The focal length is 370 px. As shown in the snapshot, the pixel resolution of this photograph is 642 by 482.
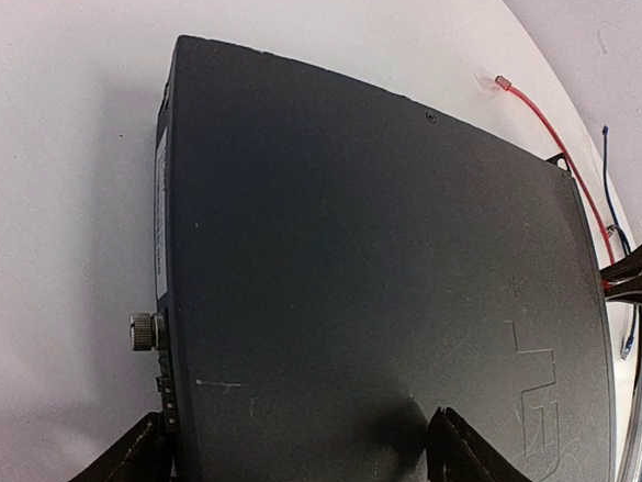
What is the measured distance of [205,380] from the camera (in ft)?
0.25

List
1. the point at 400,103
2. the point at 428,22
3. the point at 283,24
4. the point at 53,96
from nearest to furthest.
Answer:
the point at 53,96, the point at 400,103, the point at 283,24, the point at 428,22

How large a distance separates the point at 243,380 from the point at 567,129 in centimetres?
56.7

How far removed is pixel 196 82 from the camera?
0.324 ft

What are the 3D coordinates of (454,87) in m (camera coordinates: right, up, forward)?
(0.106, 0.120, 0.264)

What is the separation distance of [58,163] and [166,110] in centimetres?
4.3

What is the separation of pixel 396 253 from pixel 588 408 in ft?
0.55

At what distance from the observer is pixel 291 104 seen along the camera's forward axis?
0.11 metres

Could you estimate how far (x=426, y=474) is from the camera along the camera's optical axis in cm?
9.6

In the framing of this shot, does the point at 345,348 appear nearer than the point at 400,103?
Yes

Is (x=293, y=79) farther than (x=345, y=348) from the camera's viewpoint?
Yes

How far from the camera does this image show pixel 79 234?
10.2 cm

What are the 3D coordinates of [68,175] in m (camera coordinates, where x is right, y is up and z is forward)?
(-0.084, 0.022, 0.104)

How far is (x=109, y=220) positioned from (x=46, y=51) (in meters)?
0.08

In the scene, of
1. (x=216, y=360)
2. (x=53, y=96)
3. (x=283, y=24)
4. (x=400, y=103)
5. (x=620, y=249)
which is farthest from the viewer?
(x=620, y=249)

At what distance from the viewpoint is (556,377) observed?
148 mm

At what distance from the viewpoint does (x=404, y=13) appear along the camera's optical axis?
264mm

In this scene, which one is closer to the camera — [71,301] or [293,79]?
[71,301]

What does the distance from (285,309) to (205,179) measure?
0.125 ft

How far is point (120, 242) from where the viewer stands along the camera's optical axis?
0.359 ft

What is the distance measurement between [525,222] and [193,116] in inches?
6.15

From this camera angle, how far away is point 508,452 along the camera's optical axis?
11.5 cm

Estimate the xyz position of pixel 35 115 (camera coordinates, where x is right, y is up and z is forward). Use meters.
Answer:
(-0.101, 0.045, 0.101)
